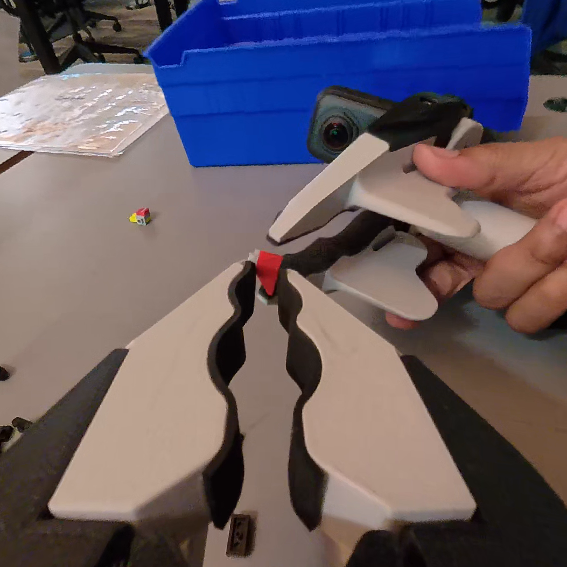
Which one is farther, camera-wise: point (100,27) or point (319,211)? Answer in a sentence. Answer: My answer is point (100,27).
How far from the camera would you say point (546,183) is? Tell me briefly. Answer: Roughly 197 millimeters from the viewpoint.
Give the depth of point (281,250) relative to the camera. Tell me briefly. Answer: Roughly 316 millimeters from the viewpoint.
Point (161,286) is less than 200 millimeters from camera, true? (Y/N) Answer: N
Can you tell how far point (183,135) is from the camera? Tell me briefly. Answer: 400 millimeters or so.
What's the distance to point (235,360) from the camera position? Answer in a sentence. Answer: It's 99 millimeters away.
